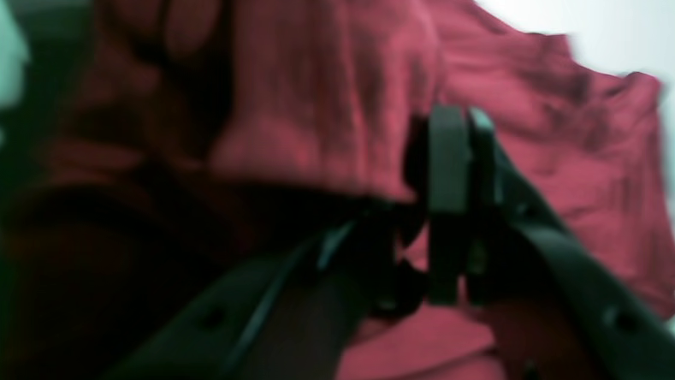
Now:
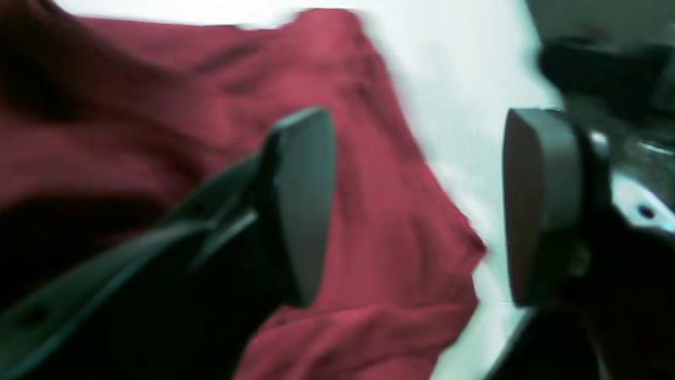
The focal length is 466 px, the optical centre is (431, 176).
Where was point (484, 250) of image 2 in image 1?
out of view
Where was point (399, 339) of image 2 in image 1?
[638, 283]
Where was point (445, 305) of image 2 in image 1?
[662, 280]
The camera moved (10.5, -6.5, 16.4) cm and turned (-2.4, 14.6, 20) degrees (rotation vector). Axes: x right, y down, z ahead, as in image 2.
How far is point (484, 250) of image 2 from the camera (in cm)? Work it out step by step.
Match in image 1: out of view, so can't triangulate
Estimated depth ≈ 35.2 cm
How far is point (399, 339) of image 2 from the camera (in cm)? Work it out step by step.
Match in image 1: (638, 283)
Lens distortion: small
Without the rotation = (638, 283) rotated by (2.4, -14.6, -20) degrees = (527, 204)
Parallax in y = 204 − 339 = -135 px
Pixels from centre = 204 − 176 = 28 px
Depth = (focal length × move down − pixels from centre × move ahead) / parallax = (466 × (-6.5) − 28 × 16.4) / (-135) = (-3029 − 459.2) / (-135) = -3488.2 / (-135) = 25.8 cm
